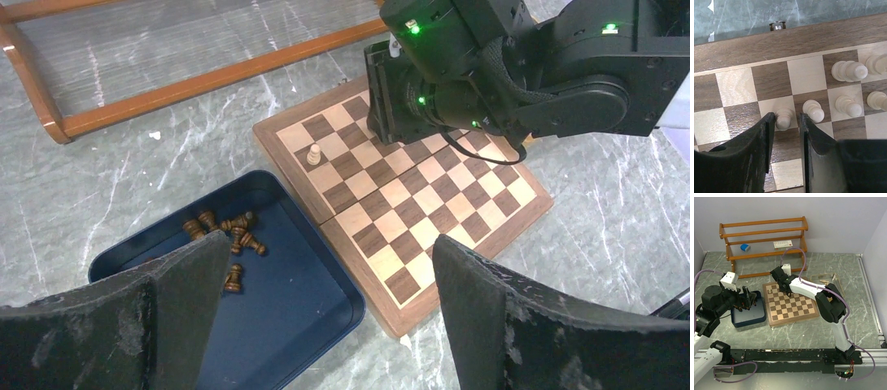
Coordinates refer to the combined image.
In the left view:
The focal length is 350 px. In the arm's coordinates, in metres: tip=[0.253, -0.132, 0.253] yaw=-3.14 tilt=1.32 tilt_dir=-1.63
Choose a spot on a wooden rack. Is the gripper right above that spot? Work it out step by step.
Wooden rack: at (163, 89)
Going straight down, the gripper lands at: (286, 307)
Error right in the picture ≈ -0.165 m
Error up in the picture ≈ 0.236 m
Picture right, in the arm's axes = (cos(yaw), sin(yaw)) = (cos(-3.14), sin(-3.14)) = (-1.000, -0.002)
Picture up, in the arm's axes = (-sin(yaw), cos(yaw)) = (0.002, -1.000)
Move = error right × picture right + error up × picture up = -0.165 × (-1.000, -0.002) + 0.236 × (0.002, -1.000) = (0.165, -0.236) m
Target = tip + move = (0.253, -0.132) + (0.165, -0.236) = (0.418, -0.368) m
Distance to move = √(0.165² + (-0.236)²) = 0.288 m
Lined up (within 0.02 m)? 0.288 ≥ 0.02, so no
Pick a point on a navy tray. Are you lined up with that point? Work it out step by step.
Navy tray: at (285, 313)
Going straight down, the gripper lands at: (286, 307)
Error right in the picture ≈ -0.001 m
Error up in the picture ≈ -0.006 m
Picture right, in the arm's axes = (cos(yaw), sin(yaw)) = (cos(-3.14), sin(-3.14)) = (-1.000, -0.002)
Picture up, in the arm's axes = (-sin(yaw), cos(yaw)) = (0.002, -1.000)
Move = error right × picture right + error up × picture up = -0.001 × (-1.000, -0.002) + (-0.006) × (0.002, -1.000) = (0.001, 0.006) m
Target = tip + move = (0.253, -0.132) + (0.001, 0.006) = (0.254, -0.126) m
Distance to move = √(0.001² + 0.006²) = 0.006 m
Lined up (within 0.02 m)? 0.006 < 0.02, so yes
